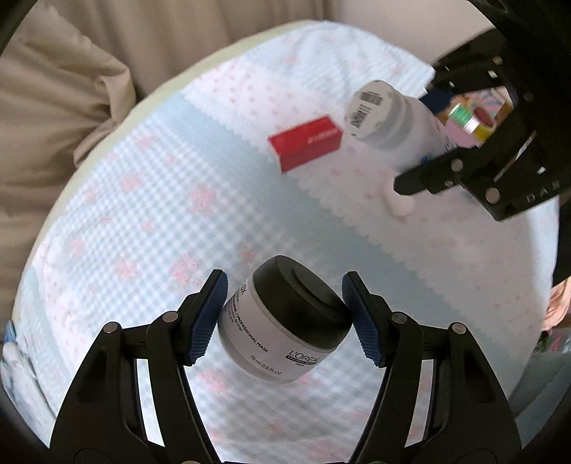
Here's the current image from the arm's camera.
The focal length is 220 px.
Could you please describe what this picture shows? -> A black gripper holds a white container with a black lid above a pale patterned cloth, with a small red box, another white container and a second black gripper-like device further away.
Depth to the point at pixel (286, 323), please. -> 7.0 cm.
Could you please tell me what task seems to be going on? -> Grippers seem to be picking up or moving small containers over a cloth-covered surface.
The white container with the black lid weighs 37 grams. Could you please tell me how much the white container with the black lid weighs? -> 37 grams
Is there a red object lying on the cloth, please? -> Yes, there is a red object on the cloth.
